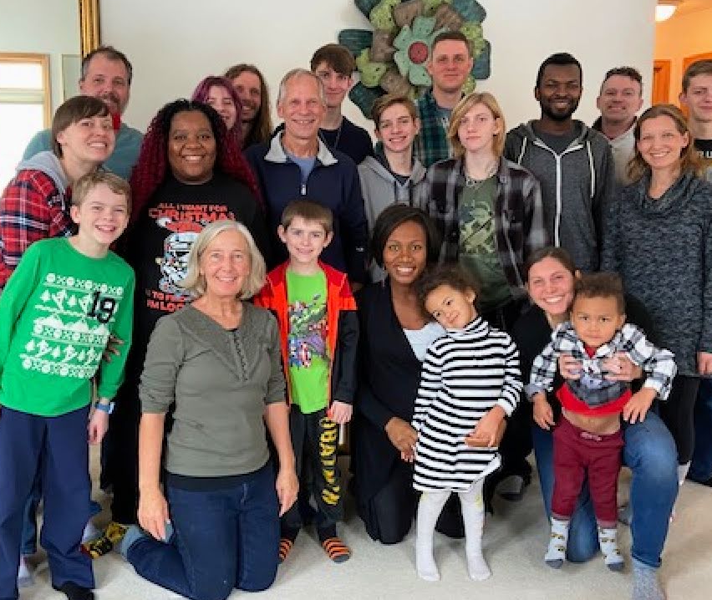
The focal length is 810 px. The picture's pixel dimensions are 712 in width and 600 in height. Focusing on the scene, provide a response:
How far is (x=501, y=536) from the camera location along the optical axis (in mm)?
2711

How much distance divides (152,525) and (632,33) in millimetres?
3878

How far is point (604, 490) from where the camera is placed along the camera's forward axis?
2409 mm

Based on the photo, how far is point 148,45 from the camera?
398cm

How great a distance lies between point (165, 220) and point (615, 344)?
4.46ft

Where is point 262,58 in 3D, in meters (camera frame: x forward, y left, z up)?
(4.14, 0.47, 1.22)

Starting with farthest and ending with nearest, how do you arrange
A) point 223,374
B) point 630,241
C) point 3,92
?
1. point 3,92
2. point 630,241
3. point 223,374

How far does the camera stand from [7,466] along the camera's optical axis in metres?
2.10

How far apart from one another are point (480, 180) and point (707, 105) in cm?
91

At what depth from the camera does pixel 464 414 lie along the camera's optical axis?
237 centimetres

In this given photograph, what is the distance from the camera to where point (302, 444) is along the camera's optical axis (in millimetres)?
2545

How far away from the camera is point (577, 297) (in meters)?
2.36

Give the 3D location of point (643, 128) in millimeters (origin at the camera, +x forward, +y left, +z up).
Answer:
(2601, -920, 549)

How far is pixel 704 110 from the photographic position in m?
2.90

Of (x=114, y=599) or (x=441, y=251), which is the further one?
(x=441, y=251)

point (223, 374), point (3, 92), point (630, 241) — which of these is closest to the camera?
point (223, 374)

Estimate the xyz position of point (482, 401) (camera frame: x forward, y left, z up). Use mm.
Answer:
(2395, -374, -300)

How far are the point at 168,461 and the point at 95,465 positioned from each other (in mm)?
1279

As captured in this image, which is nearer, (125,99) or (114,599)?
(114,599)

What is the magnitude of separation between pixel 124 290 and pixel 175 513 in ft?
2.08

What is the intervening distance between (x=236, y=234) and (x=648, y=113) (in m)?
1.38

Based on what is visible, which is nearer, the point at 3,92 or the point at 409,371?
the point at 409,371

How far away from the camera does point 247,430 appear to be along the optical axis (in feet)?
7.47
